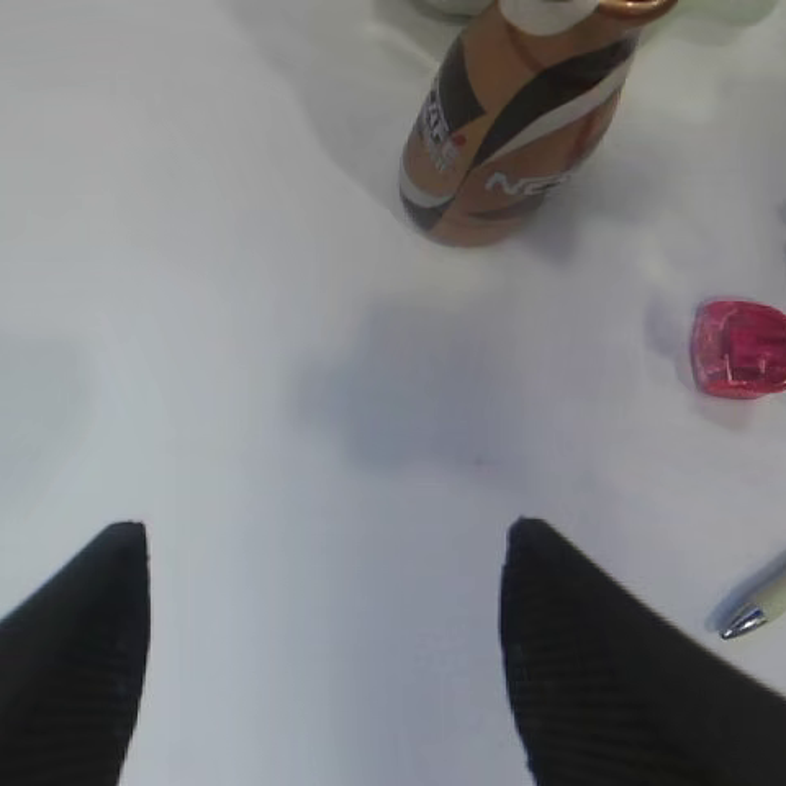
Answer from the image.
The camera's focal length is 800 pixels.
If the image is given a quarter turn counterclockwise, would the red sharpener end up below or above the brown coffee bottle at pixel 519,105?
above
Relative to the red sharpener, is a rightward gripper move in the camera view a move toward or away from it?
toward
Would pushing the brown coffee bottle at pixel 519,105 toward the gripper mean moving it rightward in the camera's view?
no
